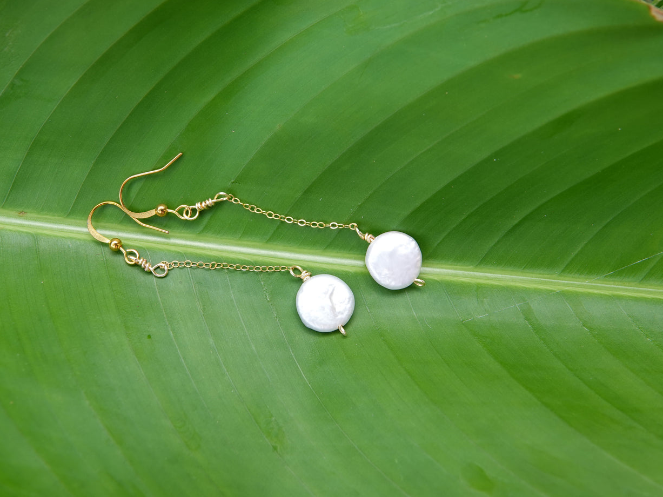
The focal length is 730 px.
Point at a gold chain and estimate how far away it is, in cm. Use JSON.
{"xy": [202, 265], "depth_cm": 15.6}
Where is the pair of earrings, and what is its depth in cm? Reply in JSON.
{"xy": [316, 289], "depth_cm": 15.3}
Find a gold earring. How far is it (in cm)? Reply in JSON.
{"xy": [379, 256], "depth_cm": 15.2}
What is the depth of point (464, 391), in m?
0.148
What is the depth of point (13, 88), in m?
0.148
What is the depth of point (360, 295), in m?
0.159
